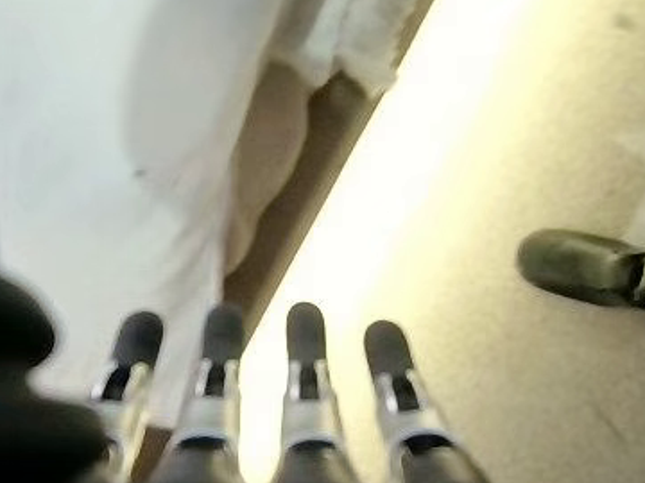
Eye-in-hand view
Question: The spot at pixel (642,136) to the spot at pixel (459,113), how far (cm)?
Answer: Roughly 16.0cm.

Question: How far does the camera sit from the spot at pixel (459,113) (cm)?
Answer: Roughly 59.5cm.

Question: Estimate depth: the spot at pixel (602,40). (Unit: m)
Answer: Roughly 0.576m.

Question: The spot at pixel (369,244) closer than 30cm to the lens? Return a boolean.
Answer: False

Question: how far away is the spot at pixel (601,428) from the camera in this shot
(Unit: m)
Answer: Roughly 0.546m.

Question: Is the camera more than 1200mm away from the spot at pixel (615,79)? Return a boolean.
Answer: False

